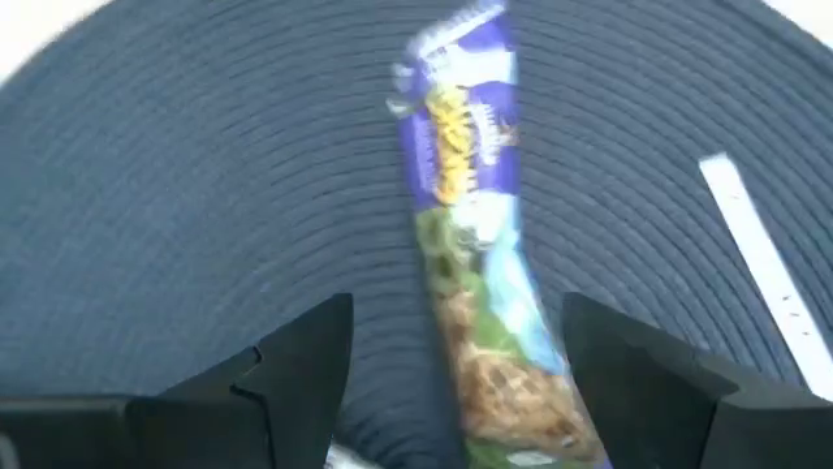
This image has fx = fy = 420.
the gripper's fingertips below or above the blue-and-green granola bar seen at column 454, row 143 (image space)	below
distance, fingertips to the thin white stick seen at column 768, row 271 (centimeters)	10.0
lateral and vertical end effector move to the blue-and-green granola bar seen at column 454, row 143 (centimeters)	left: 0.0, up: 3.9
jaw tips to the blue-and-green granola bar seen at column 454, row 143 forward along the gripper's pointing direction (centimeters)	2.2
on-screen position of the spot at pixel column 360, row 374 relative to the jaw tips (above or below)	below
